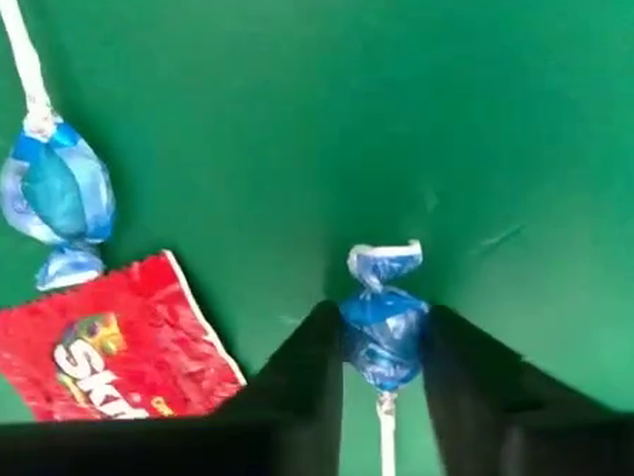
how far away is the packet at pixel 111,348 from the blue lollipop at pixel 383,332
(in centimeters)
7.3cm
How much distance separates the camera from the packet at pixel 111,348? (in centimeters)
12.1cm
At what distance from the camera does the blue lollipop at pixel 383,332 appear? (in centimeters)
9.2cm
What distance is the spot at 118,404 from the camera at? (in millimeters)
131mm
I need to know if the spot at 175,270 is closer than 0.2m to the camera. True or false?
true
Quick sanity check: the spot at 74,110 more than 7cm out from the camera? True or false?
true
